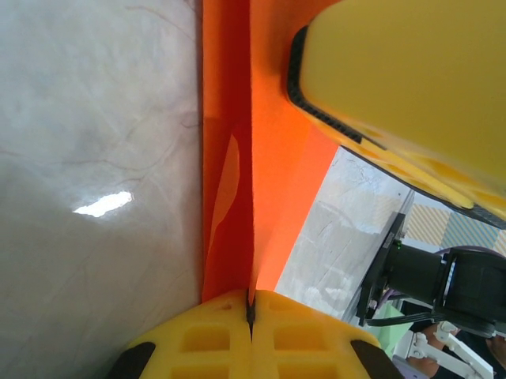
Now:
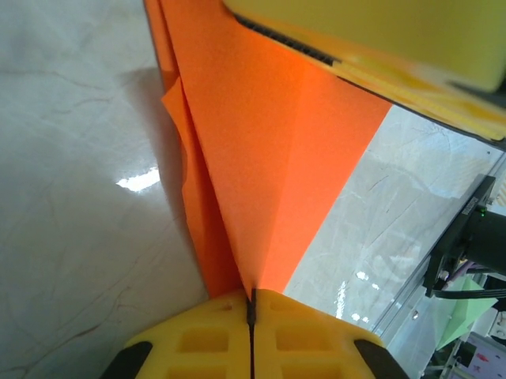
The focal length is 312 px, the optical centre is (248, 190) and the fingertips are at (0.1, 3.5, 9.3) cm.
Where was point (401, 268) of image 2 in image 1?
[340, 301]
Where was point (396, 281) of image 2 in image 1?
[337, 313]
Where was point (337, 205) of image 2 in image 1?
[296, 251]
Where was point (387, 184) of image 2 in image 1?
[331, 228]
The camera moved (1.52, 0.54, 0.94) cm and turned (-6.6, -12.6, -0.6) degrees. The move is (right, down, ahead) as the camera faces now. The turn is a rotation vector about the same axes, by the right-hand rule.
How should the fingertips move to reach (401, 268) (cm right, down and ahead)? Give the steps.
Same point in image 1: (340, 301)
Lens distortion: small
With the camera's turn undone = (340, 301) rotated by (6.6, 12.6, 0.6) degrees = (415, 272)
Disparity in x = 415 - 401 = 14 px
Pixels from centre = 415 - 248 = 167 px
Depth = (focal length * move right - pixels from centre * move ahead) / disparity = (312 * 1.52 - 167 * 0.94) / 14 = (474.24 - 156.98) / 14 = 317.26 / 14 = 22.7 cm
Right of the camera = (x - centre x) * depth / focal length = (401 - 248) * 22.7 / 312 = 11.1 cm
Down from the camera = (y - centre y) * depth / focal length = (268 - 190) * 22.7 / 312 = 5.7 cm
Offset = (right, down, depth) - fingertips = (11.1, 5.7, 22.7) - (0.1, 3.5, 9.3) = (11.0, 2.2, 13.4) cm
Would closing now pinch that exact spot? no
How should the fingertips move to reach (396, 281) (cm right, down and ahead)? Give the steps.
Same point in image 1: (337, 313)
Lens distortion: small, but the shift is too small to rely on once the turn is undone
Estimated depth ≈ 23.3 cm
Right of the camera ≈ 11.2 cm
Down from the camera ≈ 6.9 cm
Offset = (right, down, depth) - fingertips = (11.2, 6.9, 23.3) - (0.1, 3.5, 9.3) = (11.1, 3.4, 14.0) cm
Would closing now pinch that exact spot? no
